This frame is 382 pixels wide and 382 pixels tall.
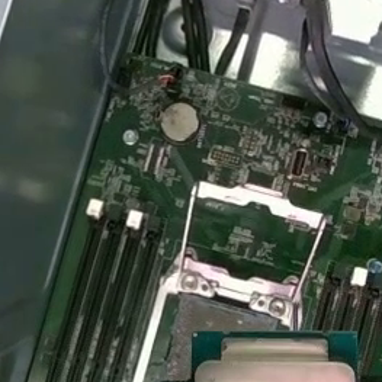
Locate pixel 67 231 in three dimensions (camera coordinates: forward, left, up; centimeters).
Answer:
(30.5, 6.3, -2.1)

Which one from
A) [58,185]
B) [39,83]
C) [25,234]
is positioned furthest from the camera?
[58,185]

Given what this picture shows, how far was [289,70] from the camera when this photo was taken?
31.6 cm

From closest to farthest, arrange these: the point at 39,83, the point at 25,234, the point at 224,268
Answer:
1. the point at 39,83
2. the point at 25,234
3. the point at 224,268

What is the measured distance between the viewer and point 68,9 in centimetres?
21.5

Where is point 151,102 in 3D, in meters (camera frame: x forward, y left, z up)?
(0.308, 0.020, 0.047)

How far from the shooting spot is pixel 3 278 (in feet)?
0.789

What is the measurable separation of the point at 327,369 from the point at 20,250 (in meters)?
0.150

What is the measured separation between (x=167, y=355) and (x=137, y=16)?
0.186 meters

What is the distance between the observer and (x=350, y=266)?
0.290 m

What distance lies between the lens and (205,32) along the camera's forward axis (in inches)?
12.59

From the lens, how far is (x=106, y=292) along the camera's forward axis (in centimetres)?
30.4

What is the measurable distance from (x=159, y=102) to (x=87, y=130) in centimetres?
4.0

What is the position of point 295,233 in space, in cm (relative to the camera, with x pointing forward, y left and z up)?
(29.8, -5.5, -2.2)

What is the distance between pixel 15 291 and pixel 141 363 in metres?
0.079

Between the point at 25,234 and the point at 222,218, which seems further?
the point at 222,218

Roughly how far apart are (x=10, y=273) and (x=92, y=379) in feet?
0.277

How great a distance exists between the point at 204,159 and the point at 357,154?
0.081 metres

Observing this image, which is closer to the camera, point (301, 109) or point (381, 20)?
point (381, 20)

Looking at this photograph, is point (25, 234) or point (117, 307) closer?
point (25, 234)

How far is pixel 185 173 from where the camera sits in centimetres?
30.5

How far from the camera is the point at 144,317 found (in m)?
0.302

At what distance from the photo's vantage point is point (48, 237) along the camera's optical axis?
286 mm
